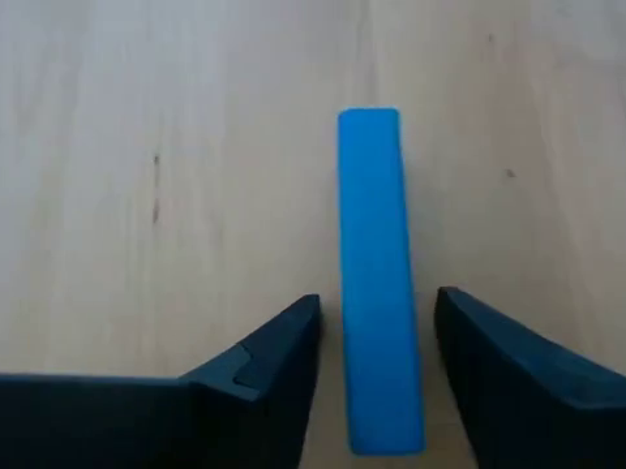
Q1. How far off is the long blue block at <376, 261> from whoever took this picture, in centimetres? A rough figure will do. Number only.
A1. 9

Q2. How far away from the viewer does the point at <333, 381> sit, in centimetres? A rough figure will do. Number only.
A2. 11

Q3. Which has the larger depth value, the point at <138, 282> or the point at <365, 369>?
A3. point at <138, 282>

Q4. How far apart are the point at <271, 216> and the long blue block at <376, 261> in real space, point to point, in centimetres? A rough figure will do. Number only.
A4. 4

Q5. How far back from the lens is the point at <434, 274>, in centimetres? A rough figure will do. Number only.
A5. 11

